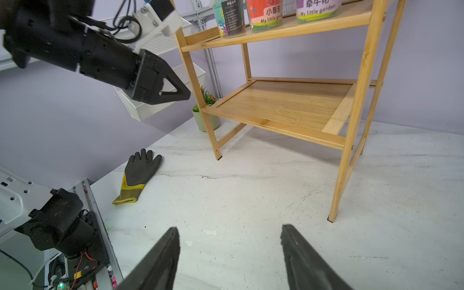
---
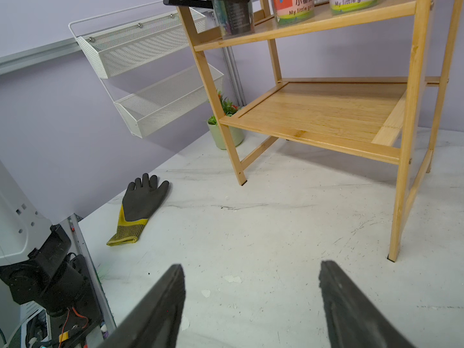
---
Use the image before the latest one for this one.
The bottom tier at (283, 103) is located 32.7 centimeters from the end effector's fingertips.
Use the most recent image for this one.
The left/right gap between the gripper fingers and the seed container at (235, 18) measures 2.5 centimeters to the left.
